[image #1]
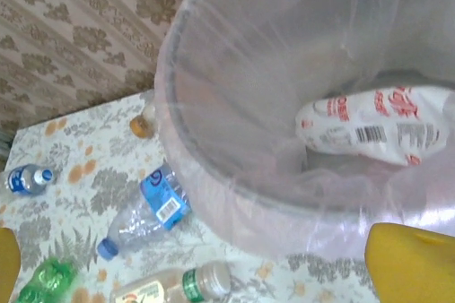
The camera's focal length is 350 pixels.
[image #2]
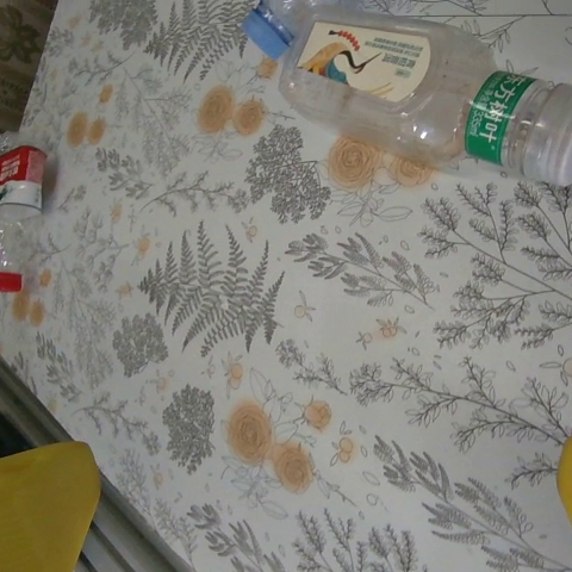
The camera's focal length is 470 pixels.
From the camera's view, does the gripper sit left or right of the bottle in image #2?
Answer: left
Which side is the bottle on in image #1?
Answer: left
